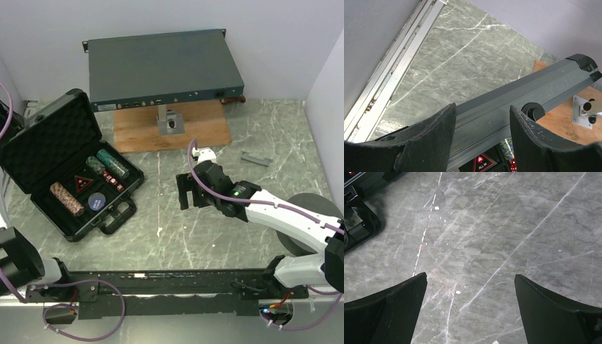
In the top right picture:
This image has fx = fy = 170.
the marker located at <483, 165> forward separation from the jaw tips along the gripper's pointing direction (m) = 0.030
